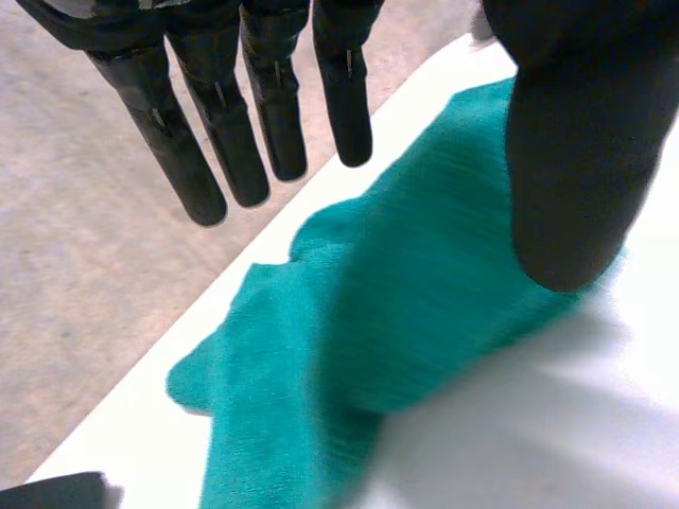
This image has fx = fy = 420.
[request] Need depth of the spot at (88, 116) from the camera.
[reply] That's 584 mm.
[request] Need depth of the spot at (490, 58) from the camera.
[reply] That's 535 mm.
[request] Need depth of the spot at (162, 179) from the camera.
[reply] That's 634 mm.
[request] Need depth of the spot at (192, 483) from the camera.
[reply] That's 261 mm.
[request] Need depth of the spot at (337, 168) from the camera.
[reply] That's 676 mm.
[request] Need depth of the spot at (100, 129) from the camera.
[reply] That's 591 mm.
